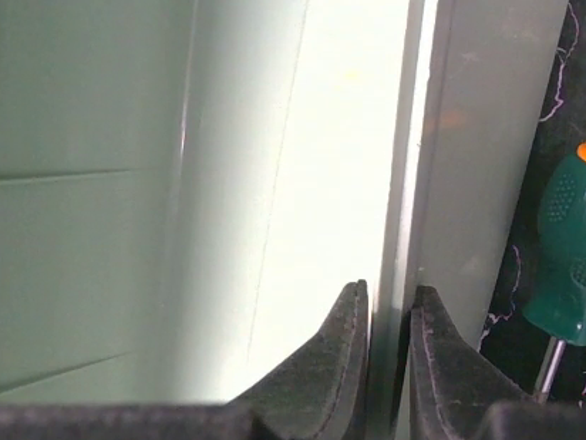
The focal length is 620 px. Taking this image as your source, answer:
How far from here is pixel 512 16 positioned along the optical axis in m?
0.14

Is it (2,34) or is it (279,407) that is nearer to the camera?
(279,407)

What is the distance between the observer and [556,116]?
194 mm

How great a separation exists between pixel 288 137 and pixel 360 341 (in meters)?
0.18

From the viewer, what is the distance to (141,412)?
0.04 metres

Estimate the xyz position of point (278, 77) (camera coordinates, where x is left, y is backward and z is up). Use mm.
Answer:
(6, -275, 62)

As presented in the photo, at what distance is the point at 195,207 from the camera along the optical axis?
1.048 ft

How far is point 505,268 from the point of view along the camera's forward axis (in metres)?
0.22

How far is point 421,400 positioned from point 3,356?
223 mm

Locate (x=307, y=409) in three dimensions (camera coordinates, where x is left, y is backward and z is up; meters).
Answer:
(-0.002, -0.075, -0.023)

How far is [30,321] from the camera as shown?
0.27 m

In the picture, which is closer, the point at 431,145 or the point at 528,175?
the point at 431,145

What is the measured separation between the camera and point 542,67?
172 millimetres

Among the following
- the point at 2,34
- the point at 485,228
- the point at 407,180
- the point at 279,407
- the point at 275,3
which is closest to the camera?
the point at 279,407

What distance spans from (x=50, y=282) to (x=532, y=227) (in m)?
0.19

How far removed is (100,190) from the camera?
279mm

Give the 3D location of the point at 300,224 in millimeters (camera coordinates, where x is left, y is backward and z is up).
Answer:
(-5, -284, -2)

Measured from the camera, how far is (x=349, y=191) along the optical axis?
25.8cm

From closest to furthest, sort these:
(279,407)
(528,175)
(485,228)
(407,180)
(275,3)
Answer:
(279,407), (407,180), (485,228), (528,175), (275,3)

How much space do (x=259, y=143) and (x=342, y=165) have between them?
5.0 cm

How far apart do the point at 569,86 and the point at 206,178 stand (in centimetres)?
18.2

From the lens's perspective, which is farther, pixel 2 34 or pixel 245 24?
pixel 245 24

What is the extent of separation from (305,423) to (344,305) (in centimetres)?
5.5
